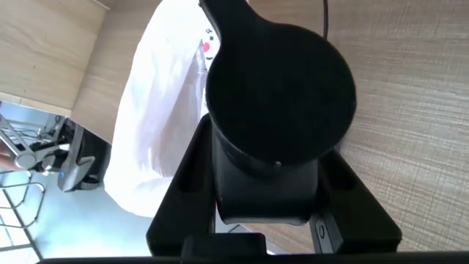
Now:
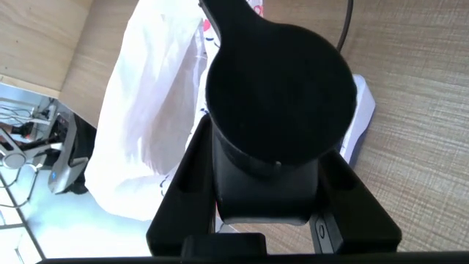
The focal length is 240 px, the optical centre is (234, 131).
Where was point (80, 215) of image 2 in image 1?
[87, 232]
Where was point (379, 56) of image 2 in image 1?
[353, 66]
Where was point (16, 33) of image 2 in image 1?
[33, 59]
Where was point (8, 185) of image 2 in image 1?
[15, 206]
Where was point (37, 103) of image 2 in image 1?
[44, 124]
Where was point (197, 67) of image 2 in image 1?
[199, 81]
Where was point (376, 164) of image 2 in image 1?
[355, 156]
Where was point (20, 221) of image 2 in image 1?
[27, 242]
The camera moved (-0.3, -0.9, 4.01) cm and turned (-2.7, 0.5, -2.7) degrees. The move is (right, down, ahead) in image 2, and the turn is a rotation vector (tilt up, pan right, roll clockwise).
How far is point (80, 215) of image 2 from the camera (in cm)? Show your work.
Same point in image 1: (87, 232)
Lens distortion: small
Corrected for the turn = (87, 232) rotated by (2.7, -0.5, 2.7) degrees = (82, 213)
Shift in x = 82 - 80 = 2 px, too small to triangulate
Estimated depth ≈ 172.3 cm
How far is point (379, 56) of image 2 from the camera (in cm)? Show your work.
Same point in image 1: (353, 66)
Lens distortion: small
Corrected for the turn = (353, 66) rotated by (2.7, -0.5, 2.7) degrees = (355, 60)
Shift in x = 355 - 379 = -24 px
Pixels from centre = 355 - 234 = 121 px
Depth = (focal length · move right - pixels from centre · move ahead) / shift = (240 · (-0.3) - 121 · 4.01) / (-24) = (-72 - 485.21) / (-24) = -557.21 / (-24) = 23.2 cm
